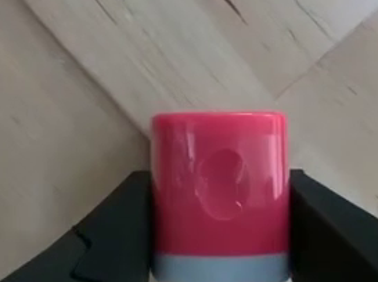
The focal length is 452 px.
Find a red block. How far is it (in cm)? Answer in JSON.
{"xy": [218, 195], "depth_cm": 9.0}
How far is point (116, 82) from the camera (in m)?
0.11
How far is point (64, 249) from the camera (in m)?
0.07
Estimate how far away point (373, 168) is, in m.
0.12
